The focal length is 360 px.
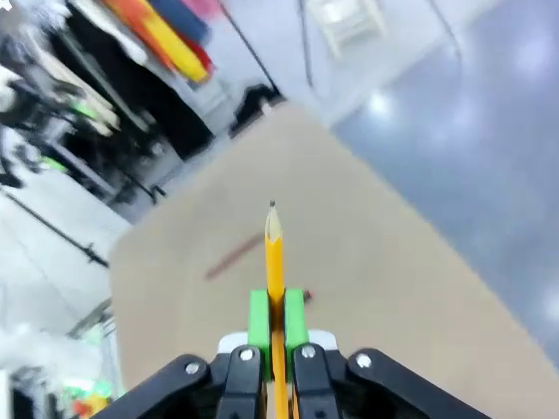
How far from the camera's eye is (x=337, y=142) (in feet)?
2.217

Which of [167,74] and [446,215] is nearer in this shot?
[446,215]

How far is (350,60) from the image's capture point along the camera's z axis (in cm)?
246.4

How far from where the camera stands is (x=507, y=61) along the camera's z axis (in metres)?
1.748

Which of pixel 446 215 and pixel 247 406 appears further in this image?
pixel 446 215

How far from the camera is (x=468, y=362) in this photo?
0.368 m

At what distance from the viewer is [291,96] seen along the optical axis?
248.5 cm

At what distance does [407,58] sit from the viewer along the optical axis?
7.175ft

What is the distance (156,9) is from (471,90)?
67.63 inches

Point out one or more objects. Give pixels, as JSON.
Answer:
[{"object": "pencil", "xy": [274, 264]}]

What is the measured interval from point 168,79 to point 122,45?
0.345 m

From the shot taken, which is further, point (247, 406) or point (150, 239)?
point (150, 239)

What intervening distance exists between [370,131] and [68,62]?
5.454 feet

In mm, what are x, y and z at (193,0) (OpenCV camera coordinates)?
(-423, -1044, 1563)

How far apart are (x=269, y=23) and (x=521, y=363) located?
377.1 cm

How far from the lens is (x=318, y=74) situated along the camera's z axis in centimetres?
254.7

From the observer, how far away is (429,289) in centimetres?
44.6

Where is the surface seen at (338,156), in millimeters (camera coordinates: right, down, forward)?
(108, -97, 654)
